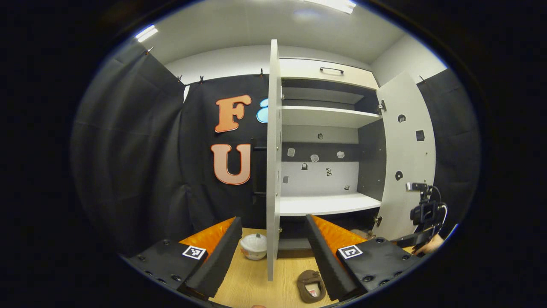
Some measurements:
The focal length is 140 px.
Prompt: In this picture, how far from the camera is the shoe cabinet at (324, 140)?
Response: 0.767 meters

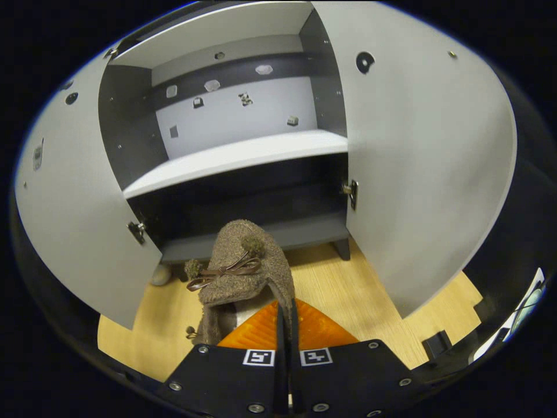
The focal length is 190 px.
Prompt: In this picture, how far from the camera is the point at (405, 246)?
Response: 0.193 meters

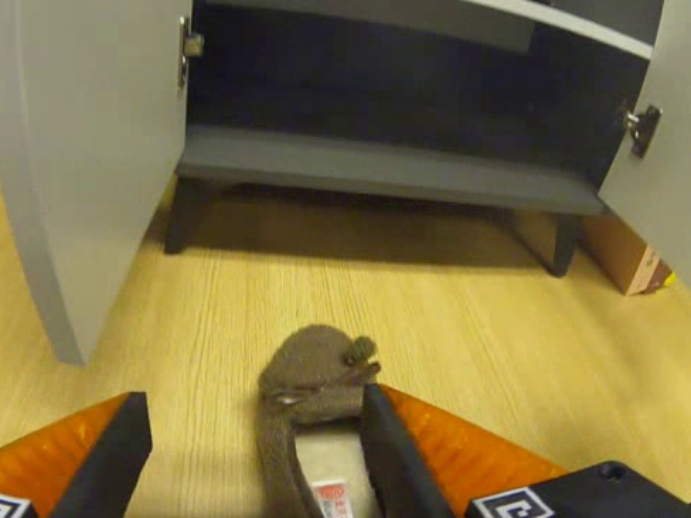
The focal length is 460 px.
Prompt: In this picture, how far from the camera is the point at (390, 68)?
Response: 0.605 meters

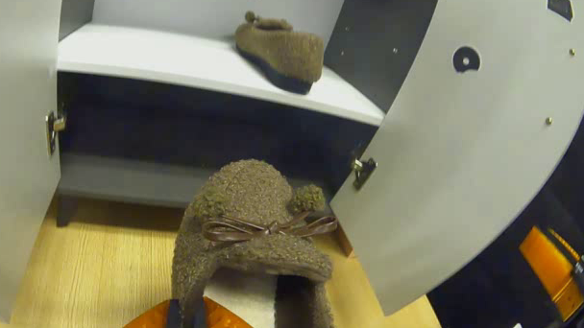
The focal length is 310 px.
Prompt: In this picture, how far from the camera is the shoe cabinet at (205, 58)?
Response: 0.431 meters

